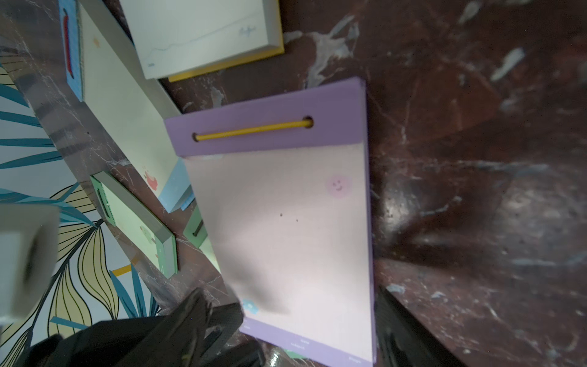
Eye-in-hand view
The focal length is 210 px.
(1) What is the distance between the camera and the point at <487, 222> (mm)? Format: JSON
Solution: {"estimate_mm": 78}
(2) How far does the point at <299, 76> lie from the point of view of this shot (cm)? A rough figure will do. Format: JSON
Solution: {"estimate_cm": 9}
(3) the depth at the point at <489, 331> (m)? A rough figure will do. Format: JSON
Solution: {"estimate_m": 0.09}
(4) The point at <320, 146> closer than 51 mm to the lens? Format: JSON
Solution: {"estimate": false}
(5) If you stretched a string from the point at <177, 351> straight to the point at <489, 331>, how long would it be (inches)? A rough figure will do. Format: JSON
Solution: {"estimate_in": 5}
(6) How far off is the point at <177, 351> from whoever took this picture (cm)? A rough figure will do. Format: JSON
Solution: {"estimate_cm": 7}
